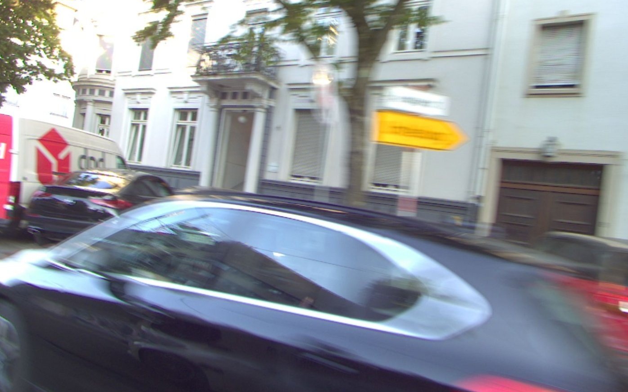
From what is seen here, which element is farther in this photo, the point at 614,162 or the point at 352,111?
the point at 614,162

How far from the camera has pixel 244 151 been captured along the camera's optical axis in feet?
54.9

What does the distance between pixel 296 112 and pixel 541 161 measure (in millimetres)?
7175

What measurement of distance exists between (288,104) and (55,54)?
7.84 metres

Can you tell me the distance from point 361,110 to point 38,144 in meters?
6.87

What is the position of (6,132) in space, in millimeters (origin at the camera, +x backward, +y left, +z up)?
(-8596, 5882, 1176)

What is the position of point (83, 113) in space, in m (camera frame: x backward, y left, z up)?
(-21.38, 10.98, 3.79)

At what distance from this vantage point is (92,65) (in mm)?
20426

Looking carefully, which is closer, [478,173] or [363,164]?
[363,164]

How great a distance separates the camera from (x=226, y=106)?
50.3 ft

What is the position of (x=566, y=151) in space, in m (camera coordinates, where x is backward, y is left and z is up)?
(-9.85, -5.63, 0.94)

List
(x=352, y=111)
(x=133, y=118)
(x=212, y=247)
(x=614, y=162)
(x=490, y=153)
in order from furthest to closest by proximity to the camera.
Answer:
1. (x=133, y=118)
2. (x=490, y=153)
3. (x=614, y=162)
4. (x=352, y=111)
5. (x=212, y=247)

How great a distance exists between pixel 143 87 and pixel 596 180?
15.9 metres

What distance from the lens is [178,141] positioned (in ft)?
56.5

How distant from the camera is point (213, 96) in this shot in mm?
15305

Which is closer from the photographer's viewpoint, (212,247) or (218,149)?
(212,247)

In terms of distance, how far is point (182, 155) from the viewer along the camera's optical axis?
57.8 ft

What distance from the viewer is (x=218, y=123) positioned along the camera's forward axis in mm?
15453

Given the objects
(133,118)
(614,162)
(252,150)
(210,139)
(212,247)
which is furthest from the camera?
(133,118)

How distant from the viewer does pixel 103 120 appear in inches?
925

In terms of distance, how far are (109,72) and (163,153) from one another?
241 inches

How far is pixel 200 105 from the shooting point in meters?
16.3

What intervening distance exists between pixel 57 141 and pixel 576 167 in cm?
1161
